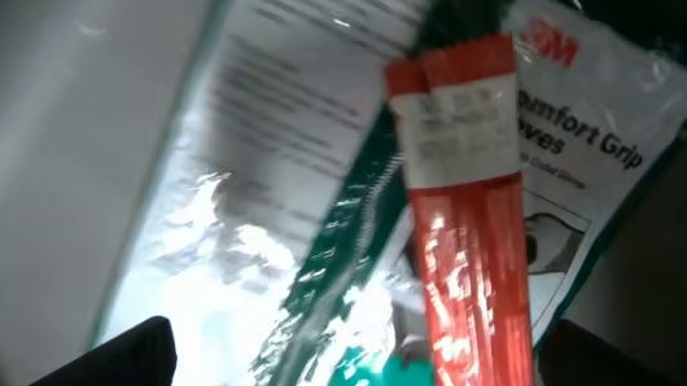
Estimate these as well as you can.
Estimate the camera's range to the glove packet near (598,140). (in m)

0.114 metres

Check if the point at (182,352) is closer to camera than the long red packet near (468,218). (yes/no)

no

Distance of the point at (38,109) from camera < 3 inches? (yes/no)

no

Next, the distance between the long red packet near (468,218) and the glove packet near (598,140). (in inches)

1.7 inches

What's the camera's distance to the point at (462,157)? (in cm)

10.6 centimetres

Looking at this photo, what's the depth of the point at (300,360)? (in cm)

13.4 centimetres

